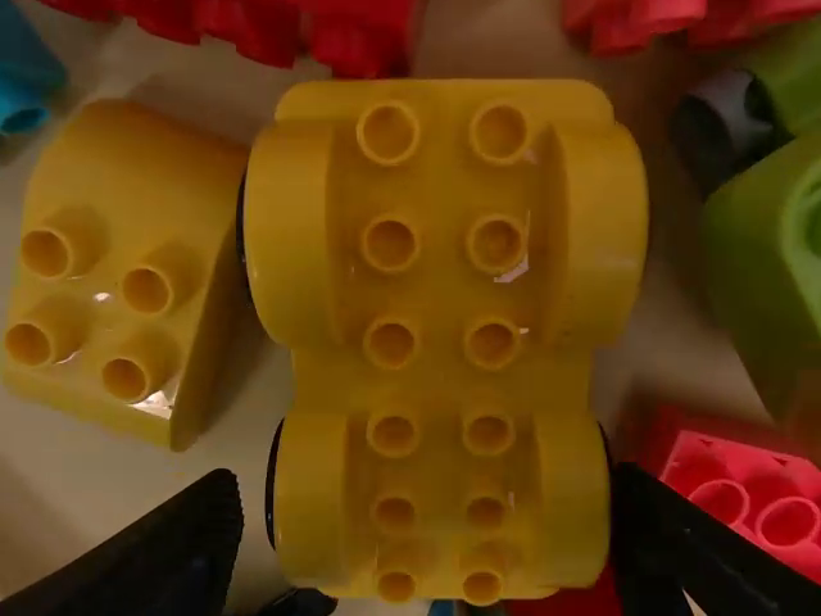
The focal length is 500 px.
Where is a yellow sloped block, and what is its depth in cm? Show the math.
Pixel: (109, 275)
Opposite edges: (85, 420), (173, 119)
Apparent span = sqrt((173 - 85)^2 + (420 - 119)^2) = 314 px
Actual span: about 5.6 cm
Distance = focal length * actual span / apparent span = 500 * 5.6 / 314 = 8.9 cm
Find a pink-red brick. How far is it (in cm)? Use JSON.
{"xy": [751, 493], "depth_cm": 10.3}
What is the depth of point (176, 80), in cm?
9.3
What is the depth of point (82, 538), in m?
0.123
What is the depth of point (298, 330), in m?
0.076
